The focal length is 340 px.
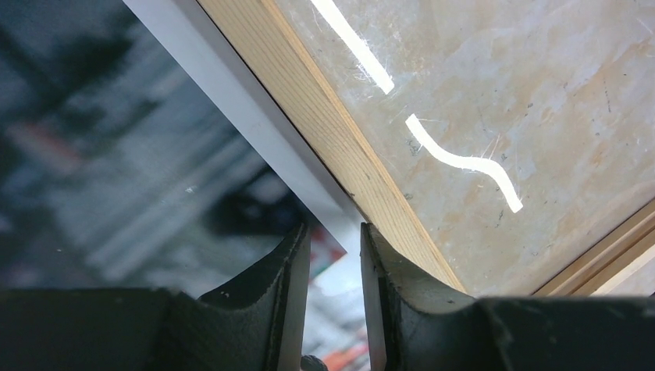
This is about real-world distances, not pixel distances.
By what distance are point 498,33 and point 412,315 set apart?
0.475ft

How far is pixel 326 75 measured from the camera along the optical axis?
0.428 feet

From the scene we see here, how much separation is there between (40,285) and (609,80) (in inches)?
11.07

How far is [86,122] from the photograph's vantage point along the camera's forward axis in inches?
4.32

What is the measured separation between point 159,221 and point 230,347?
3.75 inches

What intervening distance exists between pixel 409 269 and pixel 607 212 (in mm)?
220

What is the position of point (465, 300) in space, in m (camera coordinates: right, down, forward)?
(0.028, 0.024, 0.069)

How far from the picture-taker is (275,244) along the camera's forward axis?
0.497 ft

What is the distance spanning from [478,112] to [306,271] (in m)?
0.110

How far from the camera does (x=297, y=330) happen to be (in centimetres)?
10.1

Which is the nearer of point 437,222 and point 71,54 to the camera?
point 71,54

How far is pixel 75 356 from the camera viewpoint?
1.18 inches

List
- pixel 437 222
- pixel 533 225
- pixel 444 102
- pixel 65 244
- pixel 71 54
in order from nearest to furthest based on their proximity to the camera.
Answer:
pixel 71 54 < pixel 65 244 < pixel 444 102 < pixel 437 222 < pixel 533 225

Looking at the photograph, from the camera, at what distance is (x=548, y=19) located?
150 mm

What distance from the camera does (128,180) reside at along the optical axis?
0.121 m

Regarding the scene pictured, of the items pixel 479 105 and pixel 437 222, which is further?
pixel 437 222

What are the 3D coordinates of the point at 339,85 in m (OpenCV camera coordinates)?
(0.005, -0.040, 0.134)

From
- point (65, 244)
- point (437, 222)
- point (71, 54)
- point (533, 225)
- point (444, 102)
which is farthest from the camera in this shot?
point (533, 225)

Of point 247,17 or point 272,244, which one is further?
point 272,244

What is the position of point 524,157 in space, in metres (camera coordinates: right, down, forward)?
(0.108, -0.015, 0.181)

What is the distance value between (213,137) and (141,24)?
4.1 cm

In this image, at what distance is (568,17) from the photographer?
15.3cm

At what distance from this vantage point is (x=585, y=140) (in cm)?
19.1
